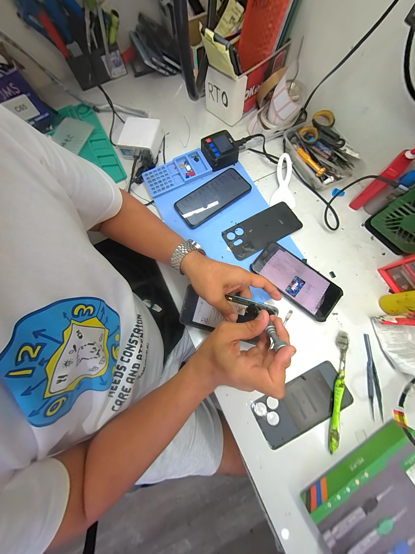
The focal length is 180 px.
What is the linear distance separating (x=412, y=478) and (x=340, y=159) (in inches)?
21.97

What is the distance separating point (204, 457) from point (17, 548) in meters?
0.364

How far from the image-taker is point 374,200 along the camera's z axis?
1.199 feet

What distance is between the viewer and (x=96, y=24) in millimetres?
436

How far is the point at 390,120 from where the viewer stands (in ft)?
1.053

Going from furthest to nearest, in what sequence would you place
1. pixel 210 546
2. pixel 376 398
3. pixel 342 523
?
pixel 210 546 > pixel 376 398 > pixel 342 523

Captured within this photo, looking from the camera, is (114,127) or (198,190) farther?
(114,127)

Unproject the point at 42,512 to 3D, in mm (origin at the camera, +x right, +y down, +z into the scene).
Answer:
(-177, 251, 191)

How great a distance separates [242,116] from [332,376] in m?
0.609

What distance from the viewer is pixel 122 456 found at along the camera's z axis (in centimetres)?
24.7

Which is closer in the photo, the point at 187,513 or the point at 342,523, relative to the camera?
the point at 342,523

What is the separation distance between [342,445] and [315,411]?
2.18 inches

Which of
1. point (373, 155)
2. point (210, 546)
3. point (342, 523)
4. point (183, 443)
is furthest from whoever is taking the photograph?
point (210, 546)

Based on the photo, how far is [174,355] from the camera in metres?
0.473

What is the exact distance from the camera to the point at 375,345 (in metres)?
0.320

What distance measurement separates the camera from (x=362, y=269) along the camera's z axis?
357 mm

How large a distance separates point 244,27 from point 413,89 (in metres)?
0.381

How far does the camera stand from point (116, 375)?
0.299 meters

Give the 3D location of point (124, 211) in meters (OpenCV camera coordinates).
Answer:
(-0.148, -0.117, 0.319)

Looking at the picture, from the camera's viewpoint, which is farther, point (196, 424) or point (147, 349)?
point (196, 424)

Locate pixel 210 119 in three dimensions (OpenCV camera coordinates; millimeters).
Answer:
(8, -413, 469)

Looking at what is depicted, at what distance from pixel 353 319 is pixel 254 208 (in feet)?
0.946

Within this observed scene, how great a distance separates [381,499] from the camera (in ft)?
0.799
